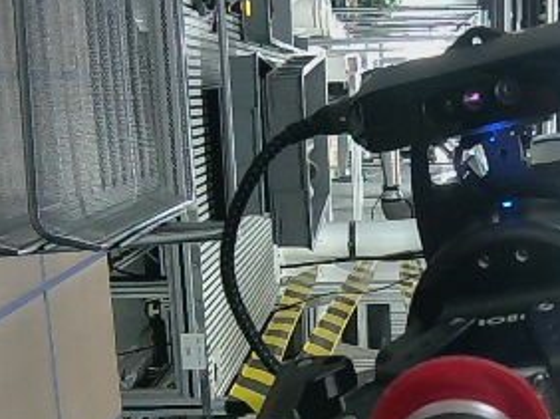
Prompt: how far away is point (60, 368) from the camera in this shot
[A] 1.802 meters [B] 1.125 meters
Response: B

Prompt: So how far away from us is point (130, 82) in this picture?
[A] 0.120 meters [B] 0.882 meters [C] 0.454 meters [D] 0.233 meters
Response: B

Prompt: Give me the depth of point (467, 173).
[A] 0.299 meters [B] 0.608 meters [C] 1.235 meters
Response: A

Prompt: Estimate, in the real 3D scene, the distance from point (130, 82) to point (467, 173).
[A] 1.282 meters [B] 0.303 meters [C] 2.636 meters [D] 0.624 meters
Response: D

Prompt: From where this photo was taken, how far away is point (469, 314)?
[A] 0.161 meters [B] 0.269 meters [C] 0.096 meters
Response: B

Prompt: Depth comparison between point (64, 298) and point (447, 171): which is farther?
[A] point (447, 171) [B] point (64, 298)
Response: B

